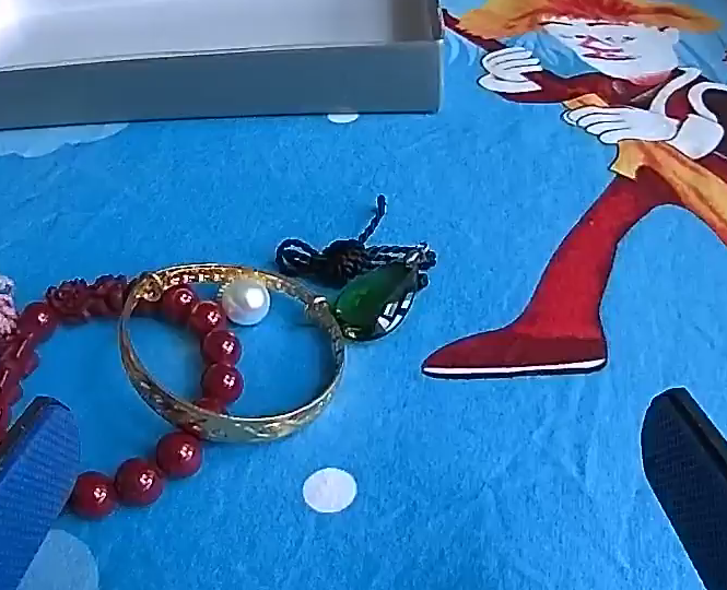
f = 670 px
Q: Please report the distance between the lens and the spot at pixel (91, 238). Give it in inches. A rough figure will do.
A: 9 inches.
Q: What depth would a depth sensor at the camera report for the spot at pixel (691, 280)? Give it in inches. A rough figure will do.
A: 8 inches.
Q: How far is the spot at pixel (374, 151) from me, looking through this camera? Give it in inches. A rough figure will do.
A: 10 inches.
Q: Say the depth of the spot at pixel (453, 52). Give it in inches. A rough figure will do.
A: 13 inches.
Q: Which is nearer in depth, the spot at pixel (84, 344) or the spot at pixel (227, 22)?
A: The spot at pixel (84, 344).
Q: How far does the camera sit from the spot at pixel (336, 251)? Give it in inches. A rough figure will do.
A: 8 inches.
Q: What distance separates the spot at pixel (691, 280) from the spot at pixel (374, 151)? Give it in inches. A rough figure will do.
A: 5 inches.
